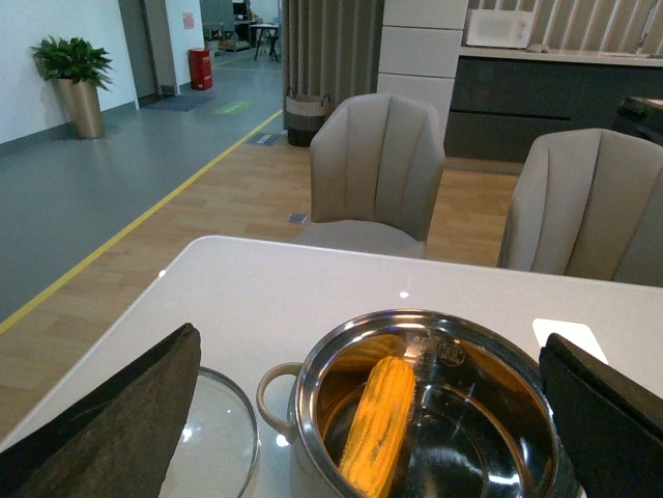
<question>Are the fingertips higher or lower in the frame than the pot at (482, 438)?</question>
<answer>Higher.</answer>
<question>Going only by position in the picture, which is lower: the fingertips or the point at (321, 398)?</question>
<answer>The point at (321, 398).</answer>
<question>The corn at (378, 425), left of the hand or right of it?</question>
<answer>Right.</answer>
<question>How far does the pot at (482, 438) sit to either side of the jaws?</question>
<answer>Right by 14.7 centimetres.</answer>
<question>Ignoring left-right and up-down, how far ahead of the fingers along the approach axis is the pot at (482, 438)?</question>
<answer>19.4 centimetres.</answer>
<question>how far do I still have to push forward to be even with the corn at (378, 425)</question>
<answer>16.8 centimetres.</answer>
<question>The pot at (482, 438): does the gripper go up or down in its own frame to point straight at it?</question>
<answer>Down.</answer>
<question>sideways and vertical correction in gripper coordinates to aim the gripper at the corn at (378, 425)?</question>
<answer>Right by 3.5 centimetres, then down by 25.0 centimetres.</answer>
